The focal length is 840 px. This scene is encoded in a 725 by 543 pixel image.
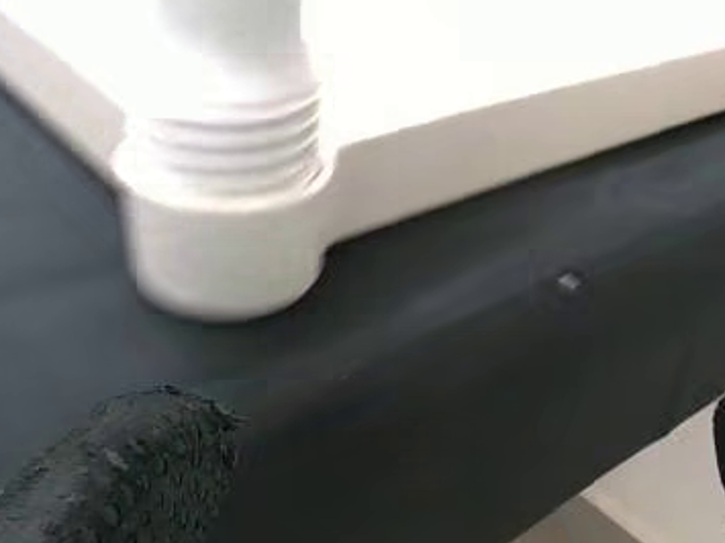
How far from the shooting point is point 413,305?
0.229 m

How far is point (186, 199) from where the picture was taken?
19.5 centimetres

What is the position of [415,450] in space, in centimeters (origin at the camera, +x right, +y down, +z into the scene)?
(1.4, 4.9, 22.3)

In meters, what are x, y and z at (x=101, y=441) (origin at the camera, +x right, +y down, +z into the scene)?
(-0.024, 0.016, 0.077)

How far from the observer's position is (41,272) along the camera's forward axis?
0.219 m

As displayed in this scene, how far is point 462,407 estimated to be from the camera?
0.230m

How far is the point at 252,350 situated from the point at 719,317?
0.680 feet

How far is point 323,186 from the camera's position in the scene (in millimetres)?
212

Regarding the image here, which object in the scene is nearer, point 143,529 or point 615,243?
point 143,529

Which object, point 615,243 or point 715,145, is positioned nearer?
point 615,243

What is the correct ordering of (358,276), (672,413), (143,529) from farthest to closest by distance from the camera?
(672,413), (358,276), (143,529)

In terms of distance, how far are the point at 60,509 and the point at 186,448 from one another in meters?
0.020

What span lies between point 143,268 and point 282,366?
0.144 feet

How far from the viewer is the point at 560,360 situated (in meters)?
0.256

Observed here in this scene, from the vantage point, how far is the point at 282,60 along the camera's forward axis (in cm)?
19.5

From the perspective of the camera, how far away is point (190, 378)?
0.191 meters

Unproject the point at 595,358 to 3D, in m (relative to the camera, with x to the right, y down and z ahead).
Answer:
(0.076, 0.029, 0.269)

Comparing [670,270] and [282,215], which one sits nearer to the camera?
[282,215]

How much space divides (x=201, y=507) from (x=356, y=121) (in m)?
0.173

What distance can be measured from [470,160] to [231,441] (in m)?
0.188

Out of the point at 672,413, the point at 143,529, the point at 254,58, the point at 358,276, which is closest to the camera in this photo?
the point at 143,529

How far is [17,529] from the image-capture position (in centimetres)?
6.4

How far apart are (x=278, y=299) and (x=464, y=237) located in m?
0.075
